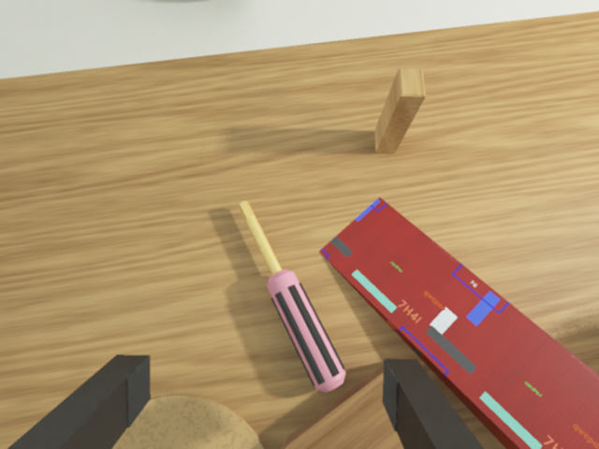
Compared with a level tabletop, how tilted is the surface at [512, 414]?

9 deg.

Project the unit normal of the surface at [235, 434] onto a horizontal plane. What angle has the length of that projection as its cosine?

90 deg.

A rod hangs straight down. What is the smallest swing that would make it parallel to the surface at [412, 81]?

90 deg.

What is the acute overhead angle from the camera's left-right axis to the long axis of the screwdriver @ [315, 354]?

63 deg.

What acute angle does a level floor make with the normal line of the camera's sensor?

71 deg.

